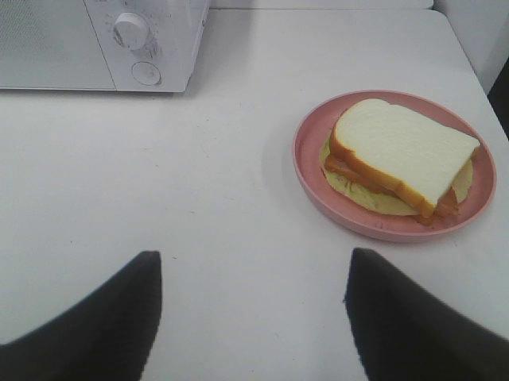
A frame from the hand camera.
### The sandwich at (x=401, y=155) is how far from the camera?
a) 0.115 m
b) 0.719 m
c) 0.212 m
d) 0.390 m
d) 0.390 m

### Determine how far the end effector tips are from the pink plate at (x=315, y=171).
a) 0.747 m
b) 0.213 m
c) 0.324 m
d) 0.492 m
c) 0.324 m

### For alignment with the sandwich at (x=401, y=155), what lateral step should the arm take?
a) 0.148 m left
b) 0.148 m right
b) 0.148 m right

